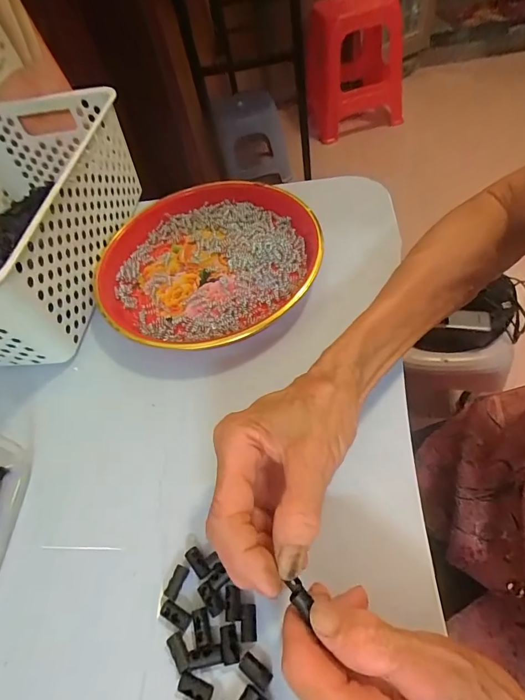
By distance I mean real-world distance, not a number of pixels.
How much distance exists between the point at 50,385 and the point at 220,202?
0.861ft

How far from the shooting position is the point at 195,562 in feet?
0.789

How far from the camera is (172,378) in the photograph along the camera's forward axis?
33.2cm

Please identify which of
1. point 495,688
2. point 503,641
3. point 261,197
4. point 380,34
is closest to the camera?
point 495,688

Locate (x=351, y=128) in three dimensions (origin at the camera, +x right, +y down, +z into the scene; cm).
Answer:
(47.0, -117.3, 203.8)

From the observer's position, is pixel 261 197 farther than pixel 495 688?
Yes

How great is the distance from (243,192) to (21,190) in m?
0.326

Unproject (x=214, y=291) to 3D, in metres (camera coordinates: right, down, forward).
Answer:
(-0.047, -0.057, 0.376)

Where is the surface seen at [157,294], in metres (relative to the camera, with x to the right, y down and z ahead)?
(-0.105, -0.055, 0.386)

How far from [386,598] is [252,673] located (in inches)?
3.23

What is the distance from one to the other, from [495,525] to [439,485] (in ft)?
0.169

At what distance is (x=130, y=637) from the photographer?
1.169ft

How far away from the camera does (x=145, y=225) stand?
1.430ft

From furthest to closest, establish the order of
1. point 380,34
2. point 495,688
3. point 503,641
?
point 380,34 → point 503,641 → point 495,688

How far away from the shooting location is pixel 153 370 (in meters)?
0.339

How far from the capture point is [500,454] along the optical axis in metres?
0.346

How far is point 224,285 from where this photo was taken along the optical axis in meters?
0.377

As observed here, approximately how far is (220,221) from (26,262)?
0.670 ft

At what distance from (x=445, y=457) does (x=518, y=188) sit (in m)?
0.242

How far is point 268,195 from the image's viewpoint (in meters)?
0.421

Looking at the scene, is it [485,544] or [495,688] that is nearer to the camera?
[495,688]

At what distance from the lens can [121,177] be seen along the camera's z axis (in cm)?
44.1
